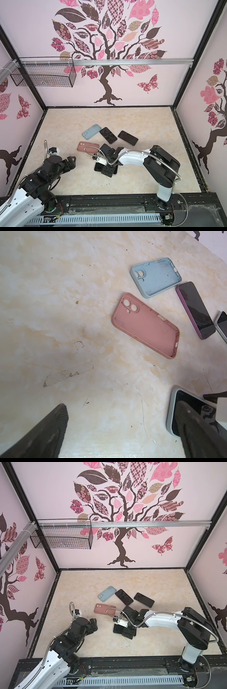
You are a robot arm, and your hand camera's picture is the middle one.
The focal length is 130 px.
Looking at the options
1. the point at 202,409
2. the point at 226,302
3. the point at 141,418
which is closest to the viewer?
the point at 141,418

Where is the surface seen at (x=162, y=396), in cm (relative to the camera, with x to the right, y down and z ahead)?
(9.0, 8.9, 23.1)

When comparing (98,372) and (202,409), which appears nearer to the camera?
(98,372)

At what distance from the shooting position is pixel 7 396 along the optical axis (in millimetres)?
161

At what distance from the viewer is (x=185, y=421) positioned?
0.083 m

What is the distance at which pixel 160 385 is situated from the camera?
0.236 metres

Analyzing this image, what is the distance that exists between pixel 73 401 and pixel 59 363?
5.3cm

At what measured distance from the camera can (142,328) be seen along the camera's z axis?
25.0 centimetres

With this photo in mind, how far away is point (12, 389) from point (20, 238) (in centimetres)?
21.8

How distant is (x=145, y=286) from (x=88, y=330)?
0.543 ft

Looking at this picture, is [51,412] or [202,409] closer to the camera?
[51,412]

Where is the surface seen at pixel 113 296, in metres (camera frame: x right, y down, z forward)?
(0.001, -0.088, 0.246)

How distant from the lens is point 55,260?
0.724ft

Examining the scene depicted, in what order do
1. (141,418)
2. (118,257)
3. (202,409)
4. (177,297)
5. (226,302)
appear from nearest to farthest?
(141,418), (202,409), (118,257), (177,297), (226,302)

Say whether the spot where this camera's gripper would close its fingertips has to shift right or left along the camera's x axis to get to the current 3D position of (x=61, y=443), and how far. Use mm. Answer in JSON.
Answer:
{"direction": "left", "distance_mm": 41}

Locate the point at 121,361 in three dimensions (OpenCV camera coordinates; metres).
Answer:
(0.015, 0.026, 0.220)

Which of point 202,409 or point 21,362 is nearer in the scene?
point 21,362

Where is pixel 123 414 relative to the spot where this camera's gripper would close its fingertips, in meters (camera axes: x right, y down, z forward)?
(0.011, 0.054, 0.105)

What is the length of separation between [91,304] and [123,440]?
20.9 cm

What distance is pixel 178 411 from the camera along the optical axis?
9.4 cm

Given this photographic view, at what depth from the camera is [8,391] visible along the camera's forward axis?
6.38 inches

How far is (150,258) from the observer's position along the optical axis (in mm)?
313

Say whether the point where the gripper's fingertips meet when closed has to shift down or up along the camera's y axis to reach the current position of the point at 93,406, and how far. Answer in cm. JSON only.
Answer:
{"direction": "down", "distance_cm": 3.6}

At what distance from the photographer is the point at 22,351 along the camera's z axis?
0.176 meters

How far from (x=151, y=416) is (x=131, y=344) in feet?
0.397

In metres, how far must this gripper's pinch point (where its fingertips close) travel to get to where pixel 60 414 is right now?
0.041

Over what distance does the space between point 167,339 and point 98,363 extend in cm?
15.9
